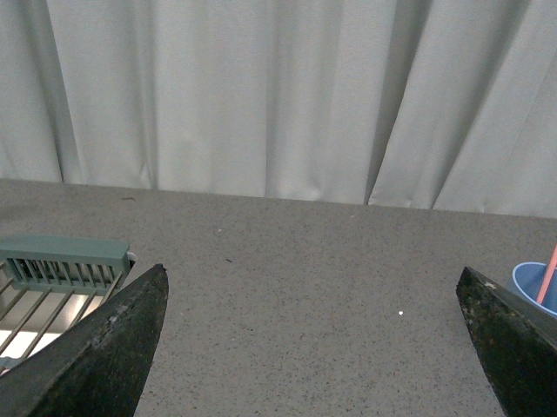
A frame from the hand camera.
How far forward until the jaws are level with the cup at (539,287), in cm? ~22.3 cm.
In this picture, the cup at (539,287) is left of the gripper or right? Right.
